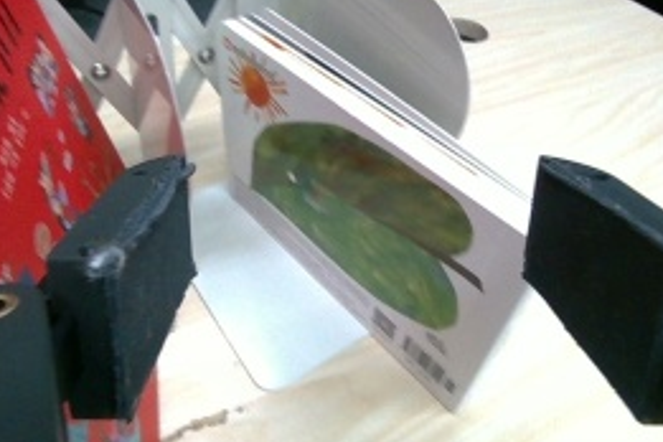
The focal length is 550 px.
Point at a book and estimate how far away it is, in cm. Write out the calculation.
Position in the image: (397, 217)
Edge pixels: (220, 35), (503, 319)
Apparent span = sqrt((503 - 220)^2 + (319 - 35)^2) = 401 px
Actual span: about 17.5 cm
Distance from the camera = focal length * actual span / apparent span = 550 * 17.5 / 401 = 24.0 cm
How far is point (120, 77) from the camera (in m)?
0.28
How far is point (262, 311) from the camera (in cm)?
29.2
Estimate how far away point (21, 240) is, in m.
0.16
